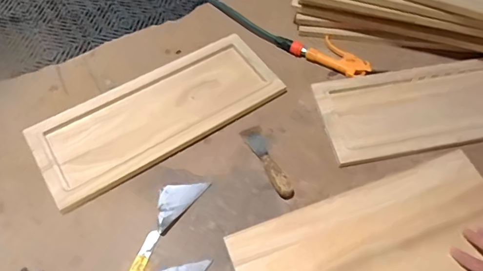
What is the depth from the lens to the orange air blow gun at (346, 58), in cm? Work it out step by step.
Edge pixels: (294, 41), (370, 72)
True size parallel to the image plane ≈ 17.5 cm
Apparent size = √((370 - 294)² + (72 - 41)²) = 82 px
Focal length ≈ 370 px
Depth = focal length × true size / apparent size = 370 × 17.5 / 82 = 79.0 cm
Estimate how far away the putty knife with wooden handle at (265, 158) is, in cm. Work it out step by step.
Edge pixels: (248, 128), (292, 197)
True size parallel to the image plane ≈ 14.5 cm
Apparent size = √((292 - 248)² + (197 - 128)²) = 82 px
Depth = focal length × true size / apparent size = 370 × 14.5 / 82 = 65.4 cm
